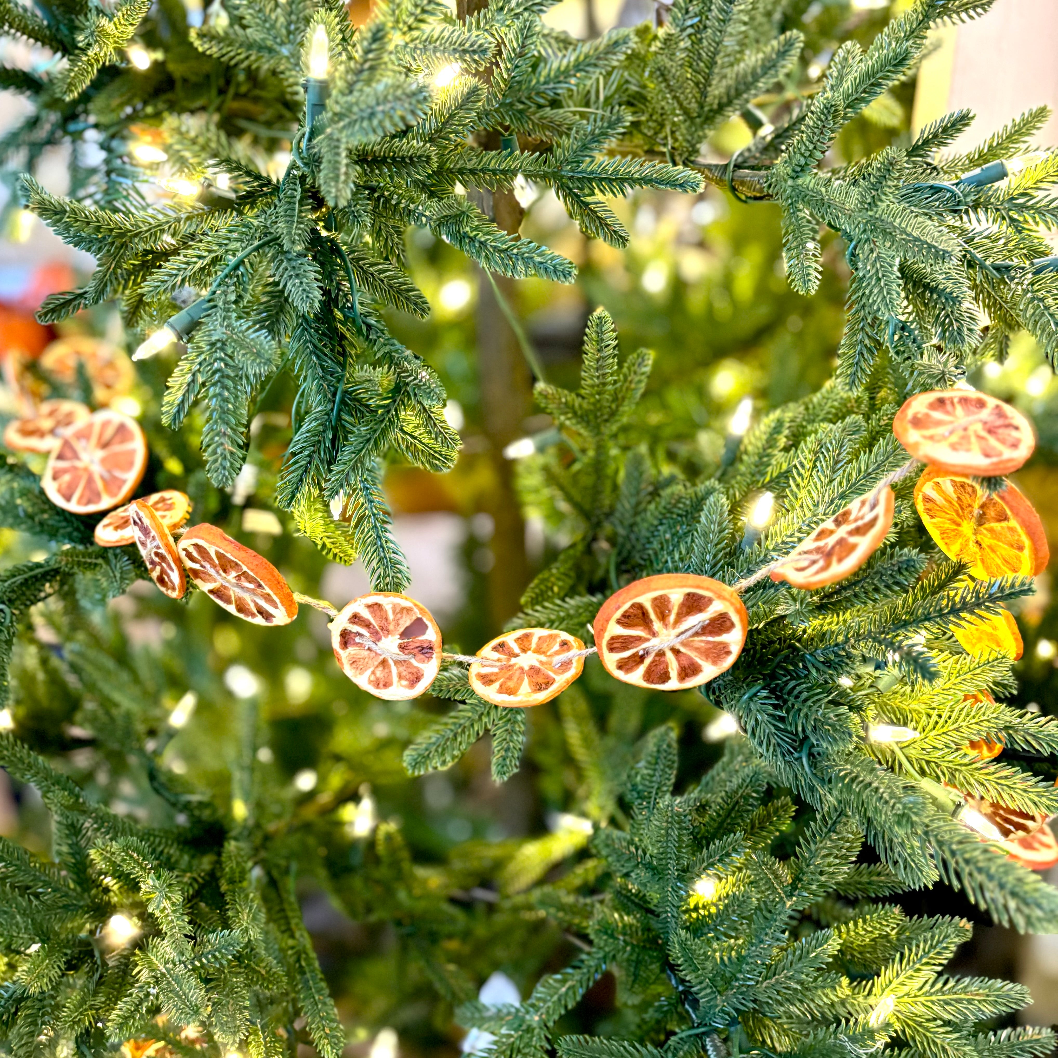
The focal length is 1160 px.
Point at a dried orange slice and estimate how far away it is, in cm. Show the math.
Location: (662, 622)
Edges: (596, 641), (748, 620)
Apparent size = √((748 - 596)² + (641 - 620)²) = 153 px
Real size ≈ 6.4 cm
Depth = focal length · real size / apparent size = 1160 · 6.4 / 153 = 48.5 cm
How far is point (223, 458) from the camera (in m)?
0.458
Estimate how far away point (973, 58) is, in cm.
63.6
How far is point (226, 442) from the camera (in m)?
0.459
